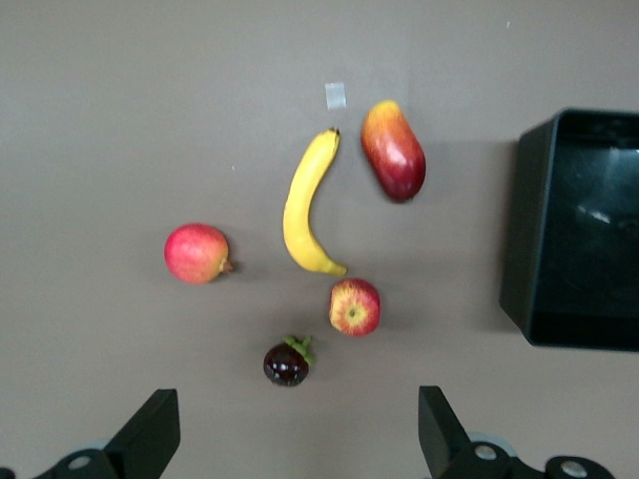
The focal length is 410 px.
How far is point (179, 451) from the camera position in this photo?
0.62 meters

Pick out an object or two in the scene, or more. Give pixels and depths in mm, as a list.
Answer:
- apple (355, 307): 504 mm

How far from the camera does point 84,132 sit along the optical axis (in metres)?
0.55

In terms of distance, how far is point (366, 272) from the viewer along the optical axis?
0.56 meters

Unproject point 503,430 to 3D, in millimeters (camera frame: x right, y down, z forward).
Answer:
(270, 279, 584)

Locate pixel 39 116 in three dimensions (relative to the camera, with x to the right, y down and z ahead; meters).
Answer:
(-0.372, -0.164, 0.545)

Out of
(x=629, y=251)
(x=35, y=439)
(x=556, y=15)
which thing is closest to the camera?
(x=556, y=15)

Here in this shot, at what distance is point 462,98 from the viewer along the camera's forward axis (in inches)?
20.19

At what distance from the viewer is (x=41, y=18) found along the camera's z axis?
1.720ft

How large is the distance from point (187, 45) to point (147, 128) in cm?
11.8

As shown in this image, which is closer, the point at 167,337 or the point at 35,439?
the point at 167,337

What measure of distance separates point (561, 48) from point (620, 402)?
0.49 metres

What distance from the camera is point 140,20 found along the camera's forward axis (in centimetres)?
51.8

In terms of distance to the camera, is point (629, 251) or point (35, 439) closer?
point (629, 251)

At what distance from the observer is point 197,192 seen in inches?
21.68

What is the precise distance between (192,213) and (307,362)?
0.834 ft

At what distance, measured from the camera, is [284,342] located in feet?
1.83

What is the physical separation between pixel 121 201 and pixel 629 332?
0.68 m
